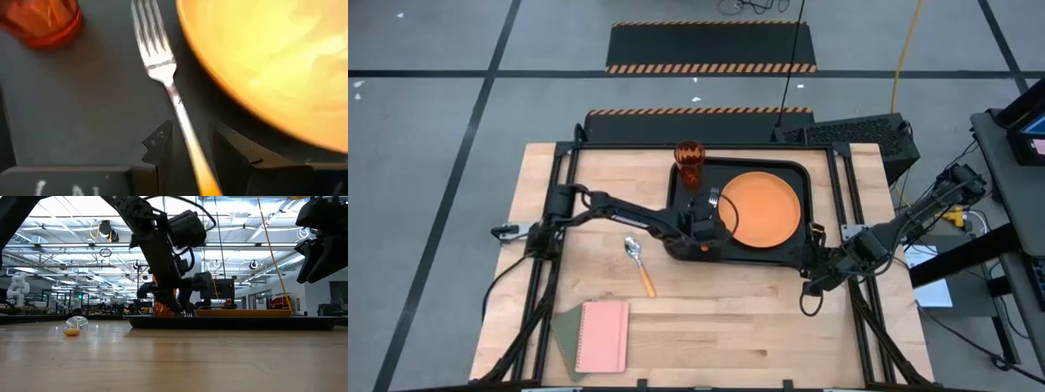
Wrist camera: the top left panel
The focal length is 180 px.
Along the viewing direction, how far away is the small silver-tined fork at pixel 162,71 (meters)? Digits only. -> 0.154
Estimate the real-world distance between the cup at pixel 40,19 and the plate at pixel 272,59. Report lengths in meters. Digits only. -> 0.199
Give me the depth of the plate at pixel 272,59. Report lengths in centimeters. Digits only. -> 16.2
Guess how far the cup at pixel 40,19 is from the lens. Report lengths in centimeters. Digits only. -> 13.8
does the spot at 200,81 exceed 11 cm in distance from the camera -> Yes.
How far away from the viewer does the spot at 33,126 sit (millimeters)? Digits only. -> 135
